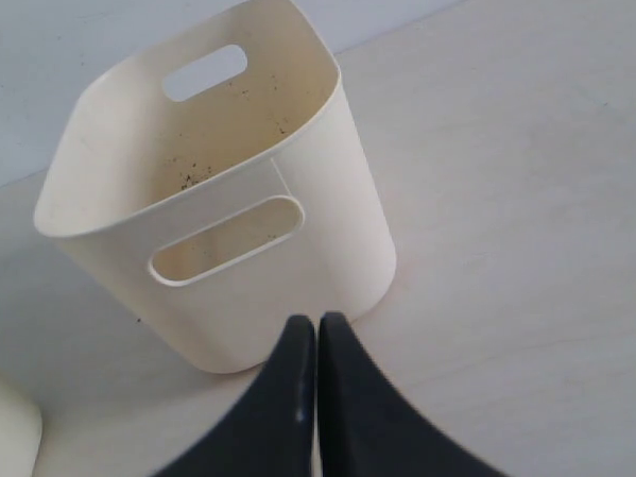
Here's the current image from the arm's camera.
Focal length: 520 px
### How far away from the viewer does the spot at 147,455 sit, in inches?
12.7 inches.

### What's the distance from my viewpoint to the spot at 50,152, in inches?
28.3 inches.

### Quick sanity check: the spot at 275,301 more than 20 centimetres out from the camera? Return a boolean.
True

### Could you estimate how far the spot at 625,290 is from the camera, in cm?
28.1 centimetres.

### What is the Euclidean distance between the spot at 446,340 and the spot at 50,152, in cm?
63.3 centimetres.

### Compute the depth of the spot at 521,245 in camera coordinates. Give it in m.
0.325 metres.

